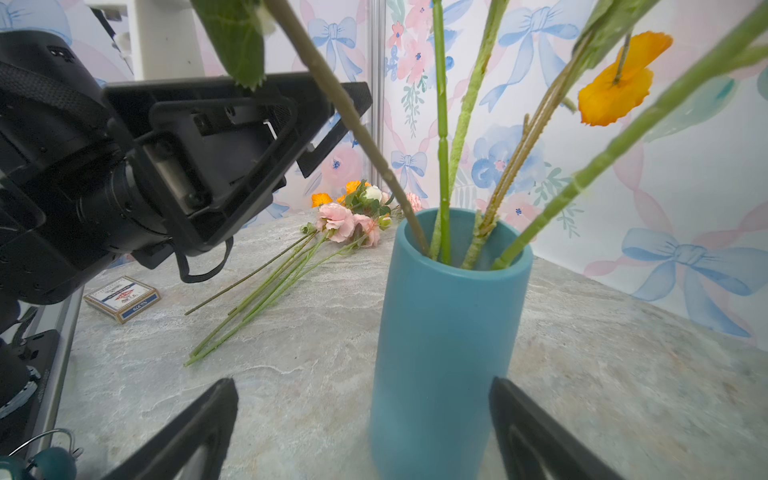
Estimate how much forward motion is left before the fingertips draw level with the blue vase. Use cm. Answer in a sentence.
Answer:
It's 3.9 centimeters.
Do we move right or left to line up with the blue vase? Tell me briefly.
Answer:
Hmm, right.
